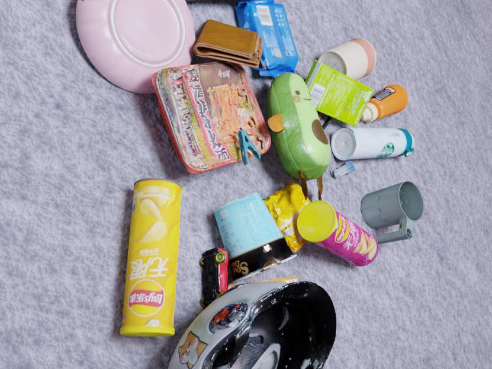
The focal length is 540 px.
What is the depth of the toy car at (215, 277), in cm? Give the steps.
Opposite edges: (212, 248), (213, 300)
Actual size parallel to the image plane ≈ 8.0 cm
Size in the image = √((213 − 212)² + (300 − 248)²) = 52 px
Distance = focal length × actual size ÷ size in the image = 540 × 8.0 ÷ 52 = 83.1 cm
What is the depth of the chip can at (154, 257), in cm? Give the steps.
Opposite edges: (154, 179), (146, 336)
Actual size parallel to the image plane ≈ 21.8 cm
Size in the image = √((154 − 146)² + (336 − 179)²) = 157 px
Distance = focal length × actual size ÷ size in the image = 540 × 21.8 ÷ 157 = 75.0 cm
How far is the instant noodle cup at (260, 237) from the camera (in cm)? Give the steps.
Opposite edges: (235, 199), (264, 270)
Actual size parallel to the image plane ≈ 12.2 cm
Size in the image = √((264 − 235)² + (270 − 199)²) = 77 px
Distance = focal length × actual size ÷ size in the image = 540 × 12.2 ÷ 77 = 85.6 cm
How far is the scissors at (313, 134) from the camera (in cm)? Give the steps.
Opposite edges: (305, 84), (307, 179)
Actual size parallel to the image plane ≈ 18.7 cm
Size in the image = √((307 − 305)² + (179 − 84)²) = 95 px
Distance = focal length × actual size ÷ size in the image = 540 × 18.7 ÷ 95 = 106.3 cm
